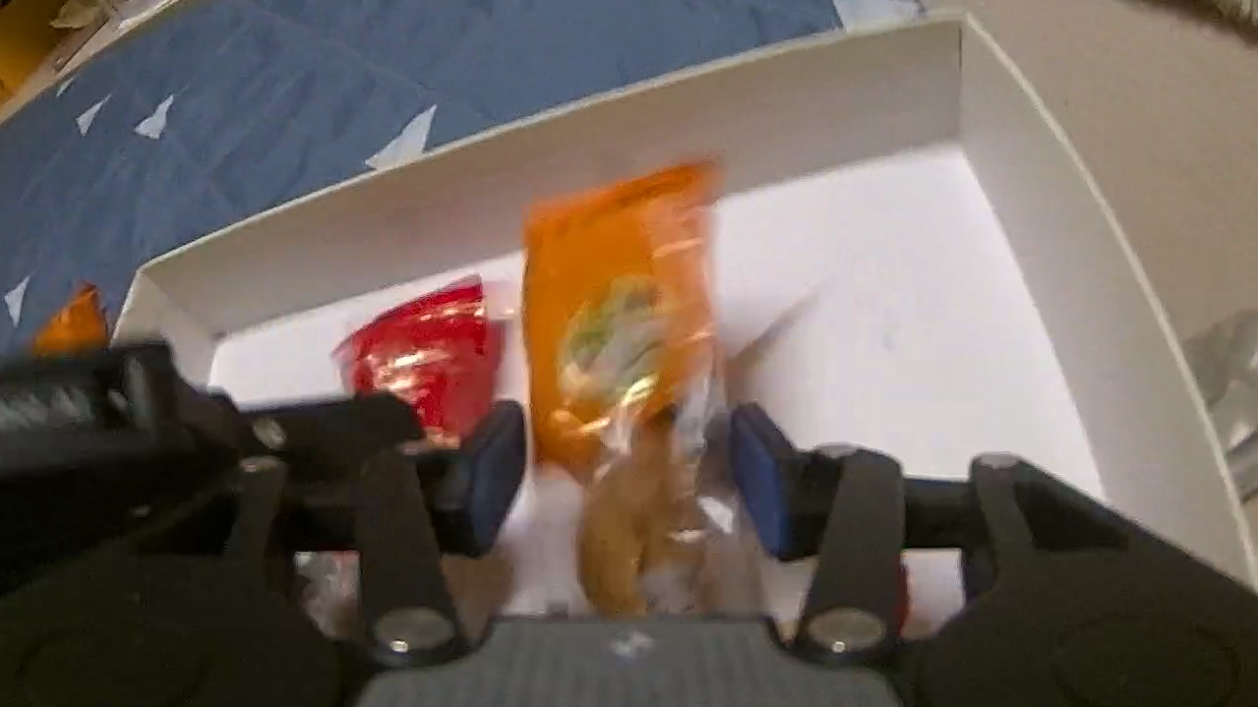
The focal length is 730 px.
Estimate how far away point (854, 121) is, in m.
0.223
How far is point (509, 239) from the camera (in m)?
0.253
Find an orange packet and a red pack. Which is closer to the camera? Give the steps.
Orange packet: pixel (618, 318), depth ≈ 14.1 cm
Red pack: pixel (432, 348), depth ≈ 21.3 cm
Depths: 14.1 < 21.3
Answer: orange packet
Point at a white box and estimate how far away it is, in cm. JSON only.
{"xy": [928, 286], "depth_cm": 20.2}
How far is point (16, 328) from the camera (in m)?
0.332
